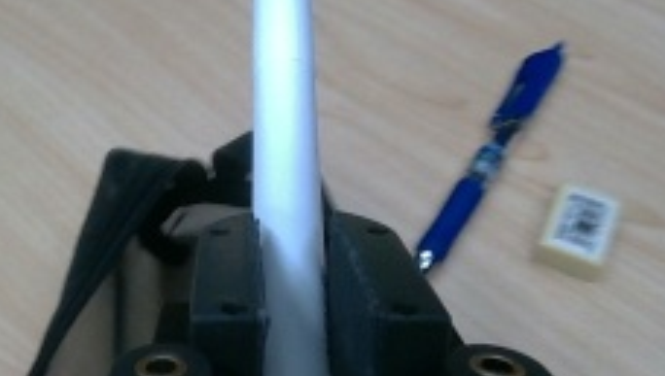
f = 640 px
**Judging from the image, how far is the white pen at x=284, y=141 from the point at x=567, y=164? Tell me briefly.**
Just about 20.6 cm.

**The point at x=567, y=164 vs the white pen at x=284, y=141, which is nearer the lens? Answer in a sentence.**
The closer one is the white pen at x=284, y=141.

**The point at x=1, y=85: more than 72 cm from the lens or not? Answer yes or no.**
No

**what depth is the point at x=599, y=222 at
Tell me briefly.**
Close to 24.9 cm.

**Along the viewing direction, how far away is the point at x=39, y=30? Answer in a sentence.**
I'd estimate 32.7 cm.

